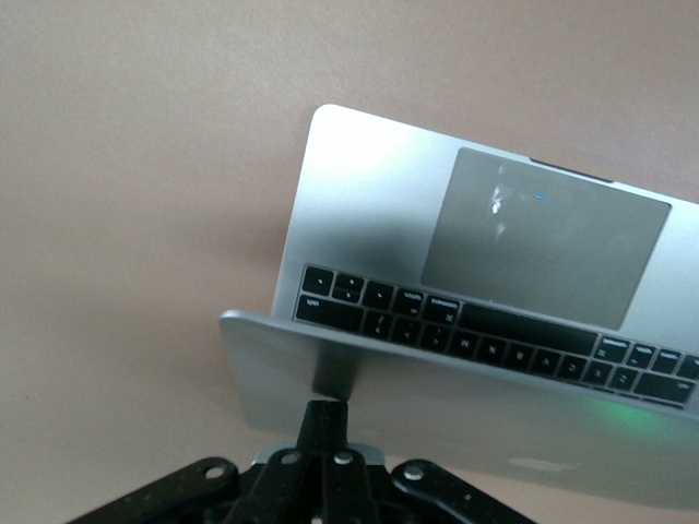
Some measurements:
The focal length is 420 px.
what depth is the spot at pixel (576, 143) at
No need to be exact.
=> 25 centimeters, roughly.
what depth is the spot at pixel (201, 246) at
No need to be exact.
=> 26 centimeters, roughly.
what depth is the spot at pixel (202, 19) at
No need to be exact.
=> 23 centimeters, roughly.
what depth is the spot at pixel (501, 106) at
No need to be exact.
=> 24 centimeters, roughly.
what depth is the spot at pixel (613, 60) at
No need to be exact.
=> 24 centimeters, roughly.
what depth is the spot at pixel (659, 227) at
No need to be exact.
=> 25 centimeters, roughly.
